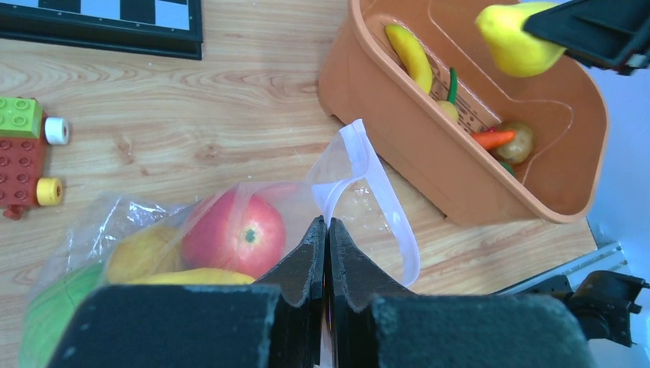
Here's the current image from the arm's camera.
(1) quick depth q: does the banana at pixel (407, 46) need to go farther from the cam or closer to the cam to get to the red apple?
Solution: closer
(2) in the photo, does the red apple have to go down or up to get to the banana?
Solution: up
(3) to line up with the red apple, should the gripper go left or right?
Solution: left
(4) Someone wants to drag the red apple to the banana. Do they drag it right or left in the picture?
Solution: right
